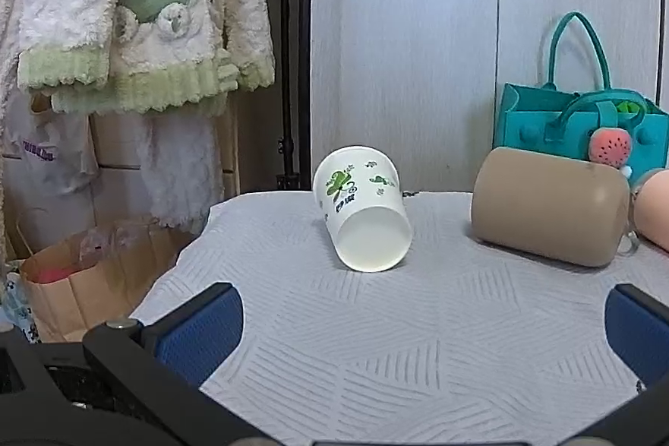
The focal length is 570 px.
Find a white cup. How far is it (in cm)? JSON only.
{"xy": [358, 189], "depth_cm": 38.2}
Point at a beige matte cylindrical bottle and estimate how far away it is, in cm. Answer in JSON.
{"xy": [534, 203], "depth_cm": 39.3}
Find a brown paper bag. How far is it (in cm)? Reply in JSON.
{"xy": [105, 292], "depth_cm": 84.9}
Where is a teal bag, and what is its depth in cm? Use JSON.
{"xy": [544, 121], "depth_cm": 86.9}
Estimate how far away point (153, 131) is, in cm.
95.9
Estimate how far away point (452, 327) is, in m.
0.311
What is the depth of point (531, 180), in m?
0.399
